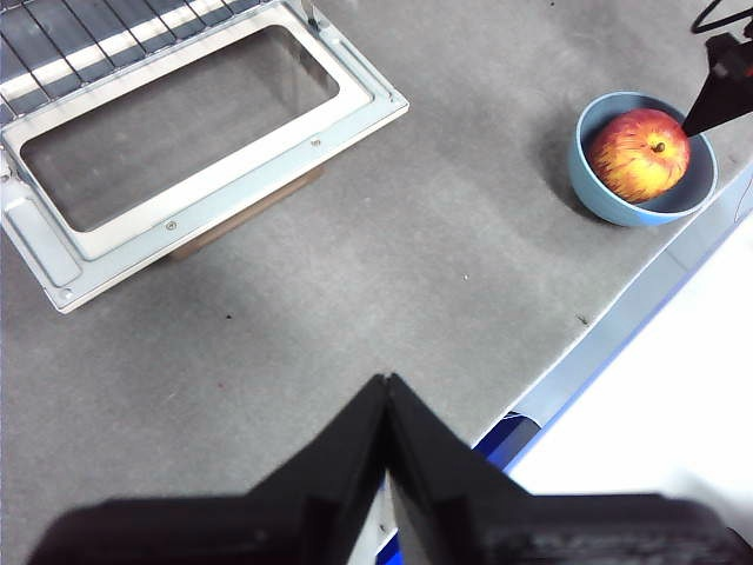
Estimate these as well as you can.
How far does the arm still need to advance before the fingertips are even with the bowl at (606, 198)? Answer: Something like 31.2 centimeters.
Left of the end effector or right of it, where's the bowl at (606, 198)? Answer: I'd say right.
